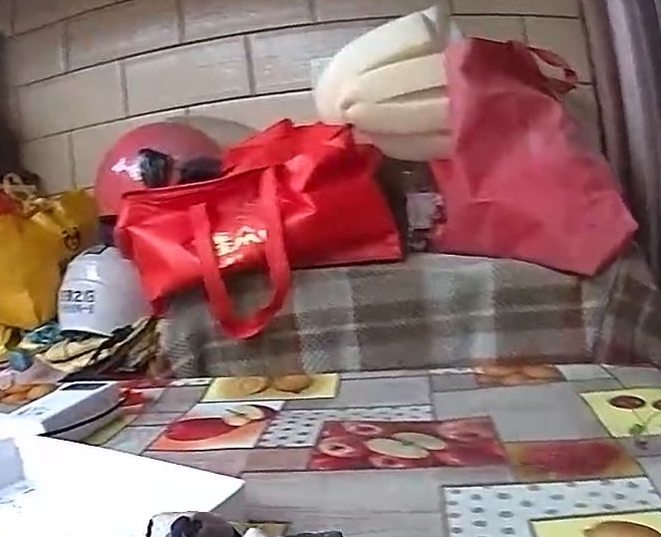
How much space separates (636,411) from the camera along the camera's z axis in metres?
0.54

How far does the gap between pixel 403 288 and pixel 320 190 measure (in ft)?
0.58

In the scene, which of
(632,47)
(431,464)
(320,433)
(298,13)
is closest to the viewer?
(431,464)

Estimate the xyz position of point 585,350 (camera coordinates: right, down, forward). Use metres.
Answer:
(0.341, 0.092, 0.773)

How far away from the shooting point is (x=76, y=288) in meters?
1.02

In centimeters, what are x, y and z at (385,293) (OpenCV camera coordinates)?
(7.6, 3.3, 85.8)

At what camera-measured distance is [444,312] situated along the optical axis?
83.9 cm

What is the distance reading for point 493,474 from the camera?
439 millimetres

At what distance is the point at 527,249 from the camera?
0.80m

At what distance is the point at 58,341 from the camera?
3.345 feet

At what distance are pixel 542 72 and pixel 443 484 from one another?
2.532 ft

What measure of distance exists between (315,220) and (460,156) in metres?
0.22

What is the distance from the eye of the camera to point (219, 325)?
35.36 inches

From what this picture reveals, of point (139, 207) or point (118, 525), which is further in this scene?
point (139, 207)

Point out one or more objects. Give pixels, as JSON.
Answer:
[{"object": "white tray", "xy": [131, 527]}]

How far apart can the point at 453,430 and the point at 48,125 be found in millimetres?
1141

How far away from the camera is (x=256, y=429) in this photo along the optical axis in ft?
1.90

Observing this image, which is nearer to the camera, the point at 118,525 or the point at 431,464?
the point at 118,525
